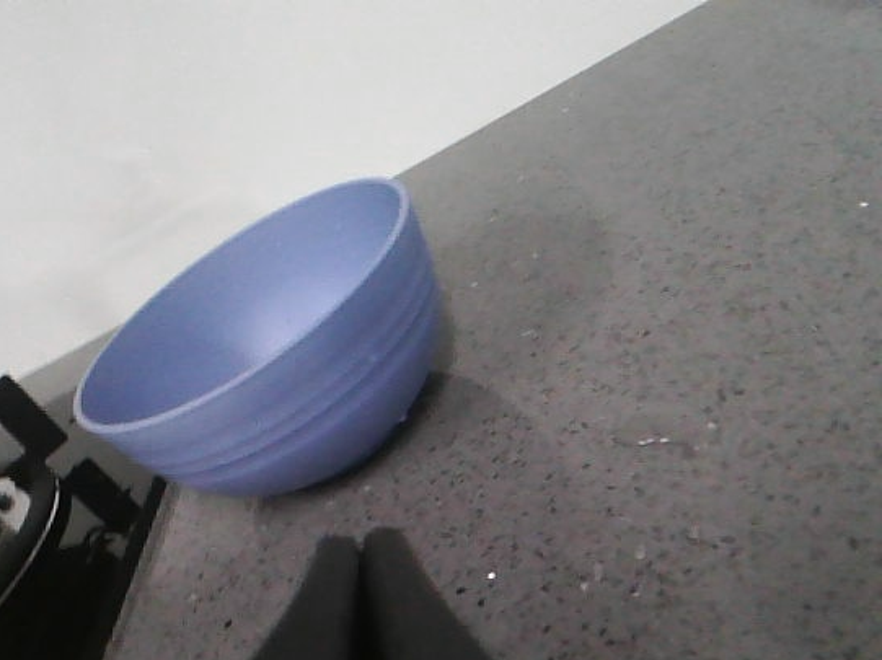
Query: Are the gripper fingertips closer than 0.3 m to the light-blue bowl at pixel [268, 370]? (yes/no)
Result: Yes.
